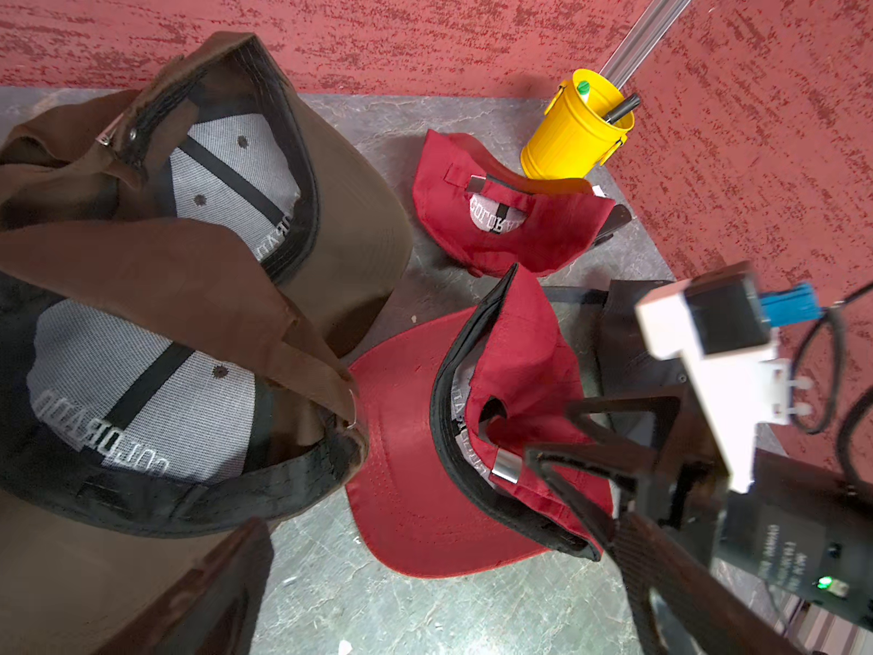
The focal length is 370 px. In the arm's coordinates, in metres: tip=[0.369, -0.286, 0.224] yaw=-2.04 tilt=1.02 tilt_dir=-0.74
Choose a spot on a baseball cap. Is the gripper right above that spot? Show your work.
Baseball cap: at (467, 385)
Where the gripper would land: (330, 535)
Offset right in the picture ≈ 0.078 m
Offset up in the picture ≈ 0.092 m
Picture right, in the arm's axes = (cos(yaw), sin(yaw)) = (cos(-2.04), sin(-2.04)) = (-0.452, -0.892)
Picture up, in the arm's axes = (-sin(yaw), cos(yaw)) = (0.892, -0.452)
Move = offset right × picture right + offset up × picture up = 0.078 × (-0.452, -0.892) + 0.092 × (0.892, -0.452) = (0.047, -0.111) m
New position = tip + move = (0.369, -0.286) + (0.047, -0.111) = (0.416, -0.397) m
Length of the move = √(0.047² + (-0.111)²) = 0.121 m
Lined up (within 0.02 m)? 0.121 ≥ 0.02, so no
